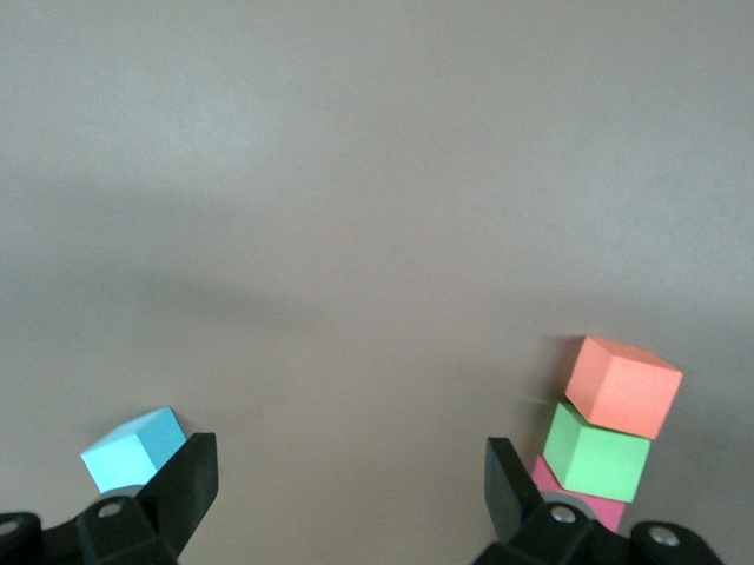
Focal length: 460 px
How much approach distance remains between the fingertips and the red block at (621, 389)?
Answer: Approximately 20.2 cm.
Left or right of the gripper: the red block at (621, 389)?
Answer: Right.
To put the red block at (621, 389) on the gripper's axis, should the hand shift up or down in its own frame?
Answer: Down.
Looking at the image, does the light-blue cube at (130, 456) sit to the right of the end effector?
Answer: No.
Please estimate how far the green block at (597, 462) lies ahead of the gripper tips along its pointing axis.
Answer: Approximately 21.2 cm.
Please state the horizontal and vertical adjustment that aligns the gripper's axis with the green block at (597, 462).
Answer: Right 19.4 cm, then down 10.5 cm.
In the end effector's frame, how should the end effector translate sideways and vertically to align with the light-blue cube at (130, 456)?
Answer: Left 22.0 cm, then down 11.4 cm.
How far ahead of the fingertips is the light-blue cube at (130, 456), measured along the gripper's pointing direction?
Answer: Approximately 24.2 cm.
